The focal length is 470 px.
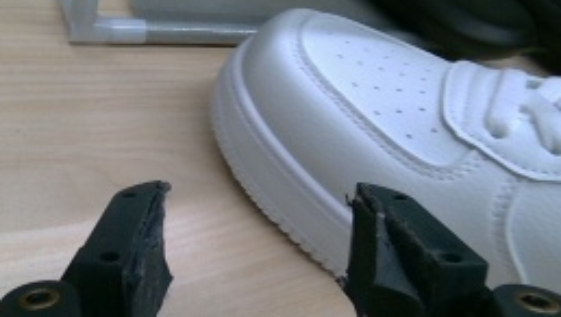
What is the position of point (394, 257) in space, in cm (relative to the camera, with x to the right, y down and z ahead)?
(2.1, 1.8, 8.8)

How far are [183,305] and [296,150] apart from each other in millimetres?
69

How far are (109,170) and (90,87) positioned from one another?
0.150 ft

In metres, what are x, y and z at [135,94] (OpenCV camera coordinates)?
(-0.065, -0.029, 0.207)

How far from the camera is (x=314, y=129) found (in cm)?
17.4

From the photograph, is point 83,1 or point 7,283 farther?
point 83,1

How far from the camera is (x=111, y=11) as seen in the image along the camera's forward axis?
233mm

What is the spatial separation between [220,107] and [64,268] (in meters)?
0.089

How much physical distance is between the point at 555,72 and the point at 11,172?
389 millimetres

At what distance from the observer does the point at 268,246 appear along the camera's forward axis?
0.181 metres

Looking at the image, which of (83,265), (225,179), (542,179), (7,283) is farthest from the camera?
(225,179)

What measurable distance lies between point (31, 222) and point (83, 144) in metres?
0.040

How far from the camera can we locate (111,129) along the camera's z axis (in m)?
0.188

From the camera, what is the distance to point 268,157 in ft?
0.589

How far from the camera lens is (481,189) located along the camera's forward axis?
6.38 inches

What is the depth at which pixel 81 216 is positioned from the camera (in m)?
0.158

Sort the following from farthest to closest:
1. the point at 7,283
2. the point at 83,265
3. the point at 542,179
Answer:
the point at 542,179, the point at 7,283, the point at 83,265

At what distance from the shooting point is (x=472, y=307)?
7.5cm

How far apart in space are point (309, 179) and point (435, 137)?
0.045 metres

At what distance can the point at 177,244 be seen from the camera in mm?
166

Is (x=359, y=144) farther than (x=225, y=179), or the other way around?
(x=225, y=179)

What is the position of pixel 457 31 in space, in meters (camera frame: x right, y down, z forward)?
(0.103, -0.074, 0.302)

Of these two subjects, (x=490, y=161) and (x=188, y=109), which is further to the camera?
(x=188, y=109)
